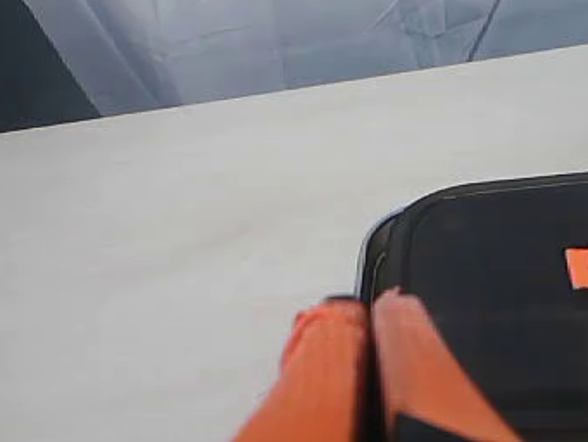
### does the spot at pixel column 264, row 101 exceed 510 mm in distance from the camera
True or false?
true

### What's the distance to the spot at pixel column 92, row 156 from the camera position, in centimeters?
65.0 cm

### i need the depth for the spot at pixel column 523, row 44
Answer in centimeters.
78.8 cm

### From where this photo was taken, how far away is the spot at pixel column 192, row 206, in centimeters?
56.6 cm

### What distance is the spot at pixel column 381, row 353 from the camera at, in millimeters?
100 mm

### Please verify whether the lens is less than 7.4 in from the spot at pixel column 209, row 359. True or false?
false

